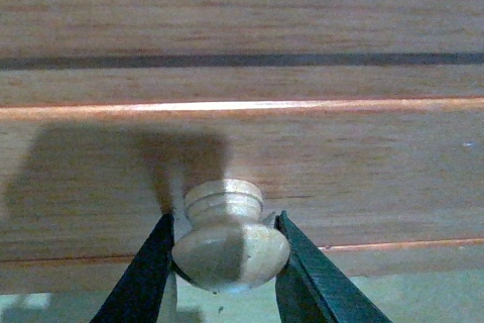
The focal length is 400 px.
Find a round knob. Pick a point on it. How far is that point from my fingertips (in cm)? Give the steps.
Where the fingertips would meet: at (222, 229), depth ≈ 10.2 cm
Round knob: at (228, 244), depth ≈ 7.5 cm
Ahead = object depth - fingertip depth = 7.5 - 10.2 = -2.7 cm
Right of the fingertips ≈ -0.1 cm
Down from the fingertips ≈ -0.3 cm
Straight-line distance = √(ahead² + right² + down²) = √((-2.7)² + (-0.1)² + (-0.3)²) = 2.7 cm
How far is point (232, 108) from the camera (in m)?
0.066
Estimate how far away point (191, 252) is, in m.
0.075
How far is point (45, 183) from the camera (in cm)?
7.8
